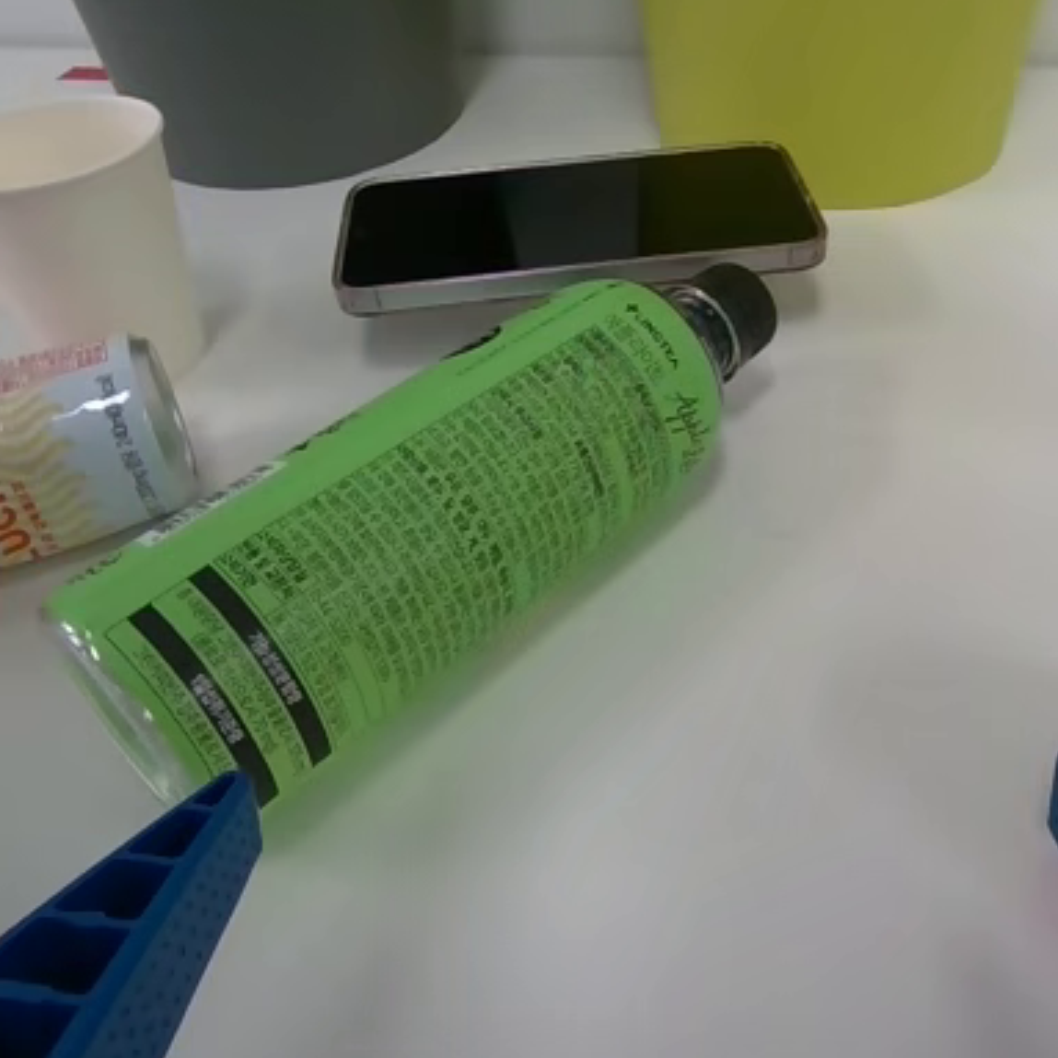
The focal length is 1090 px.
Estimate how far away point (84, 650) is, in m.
0.20
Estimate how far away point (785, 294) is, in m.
0.40
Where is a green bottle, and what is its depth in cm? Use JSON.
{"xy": [274, 625], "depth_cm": 21.0}
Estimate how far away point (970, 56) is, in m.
0.41
